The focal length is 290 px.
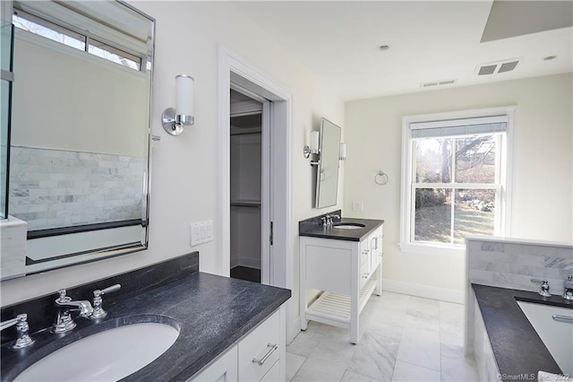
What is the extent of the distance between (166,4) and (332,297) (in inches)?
109

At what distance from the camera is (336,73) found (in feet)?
9.37

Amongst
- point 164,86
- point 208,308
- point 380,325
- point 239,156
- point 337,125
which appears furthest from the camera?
point 239,156

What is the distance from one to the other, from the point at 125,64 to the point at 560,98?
3.74m

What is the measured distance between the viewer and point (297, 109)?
2551 millimetres

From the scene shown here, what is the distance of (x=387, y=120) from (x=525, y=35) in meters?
1.56

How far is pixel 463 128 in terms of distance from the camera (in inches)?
125

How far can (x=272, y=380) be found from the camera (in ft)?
3.73

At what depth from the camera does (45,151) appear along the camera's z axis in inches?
35.5

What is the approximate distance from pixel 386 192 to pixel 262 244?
72.8 inches

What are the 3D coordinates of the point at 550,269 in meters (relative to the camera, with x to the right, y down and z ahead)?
(1.79, 0.53, 1.96)

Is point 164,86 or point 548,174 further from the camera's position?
point 548,174

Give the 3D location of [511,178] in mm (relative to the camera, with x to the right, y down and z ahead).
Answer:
(2340, -126, 3008)

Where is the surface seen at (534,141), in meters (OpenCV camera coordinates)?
(2.50, -0.50, 2.93)

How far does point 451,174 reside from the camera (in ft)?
11.0

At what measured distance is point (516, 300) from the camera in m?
1.89

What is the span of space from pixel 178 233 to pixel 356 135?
2.91 m

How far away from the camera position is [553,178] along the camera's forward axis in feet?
9.40

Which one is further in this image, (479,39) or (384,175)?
(384,175)

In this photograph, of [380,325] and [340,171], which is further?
[340,171]

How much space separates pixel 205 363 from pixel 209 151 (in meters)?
1.06

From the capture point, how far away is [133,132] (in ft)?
3.82

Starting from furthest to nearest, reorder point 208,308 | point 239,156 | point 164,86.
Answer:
1. point 239,156
2. point 164,86
3. point 208,308
